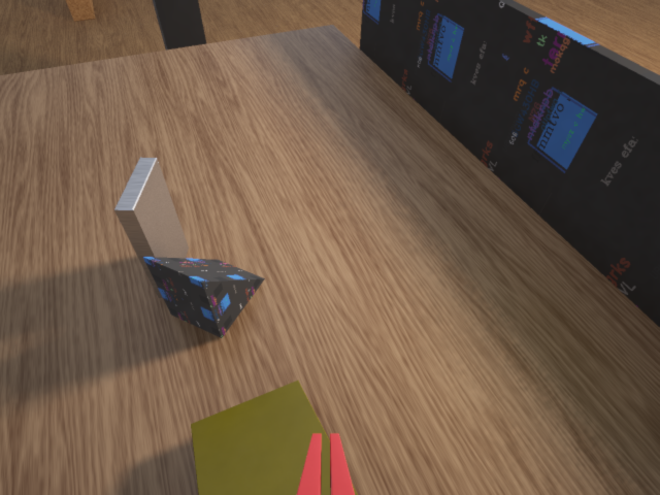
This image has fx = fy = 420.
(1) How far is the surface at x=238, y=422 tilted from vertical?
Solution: About 62 deg.
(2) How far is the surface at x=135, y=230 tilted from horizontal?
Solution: About 90 deg.
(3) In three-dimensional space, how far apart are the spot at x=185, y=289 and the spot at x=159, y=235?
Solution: About 0.072 metres.
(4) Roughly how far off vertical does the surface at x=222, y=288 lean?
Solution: About 0 deg.
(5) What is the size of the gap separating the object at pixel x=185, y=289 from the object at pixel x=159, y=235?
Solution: About 0.011 metres.
